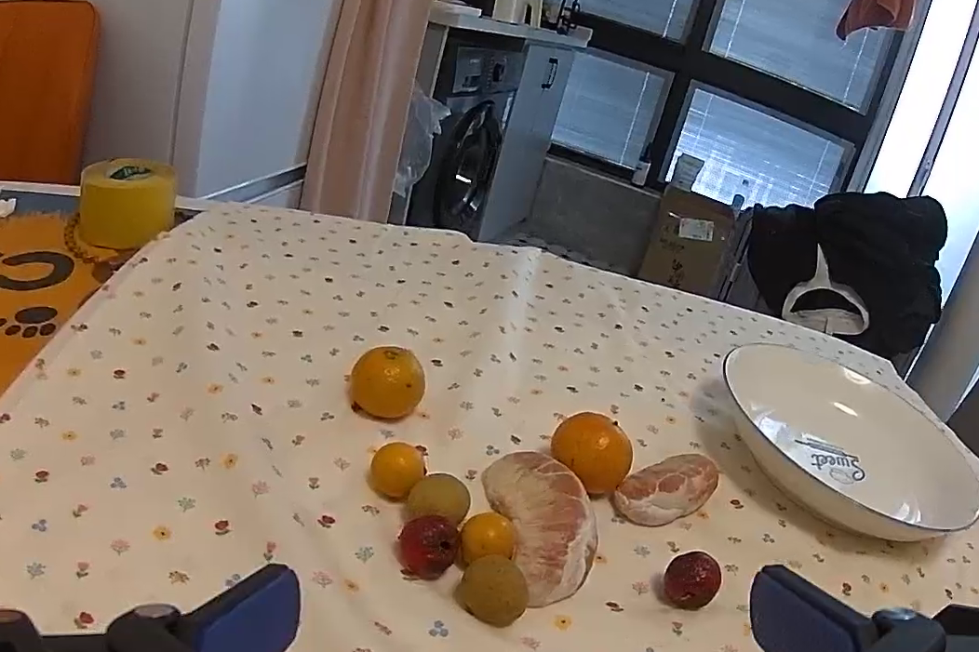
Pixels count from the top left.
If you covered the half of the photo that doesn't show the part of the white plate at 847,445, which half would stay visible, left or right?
Right.
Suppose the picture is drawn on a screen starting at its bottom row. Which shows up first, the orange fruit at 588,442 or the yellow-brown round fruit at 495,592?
The yellow-brown round fruit.
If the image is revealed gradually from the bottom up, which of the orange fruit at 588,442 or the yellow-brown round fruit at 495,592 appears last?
The orange fruit.
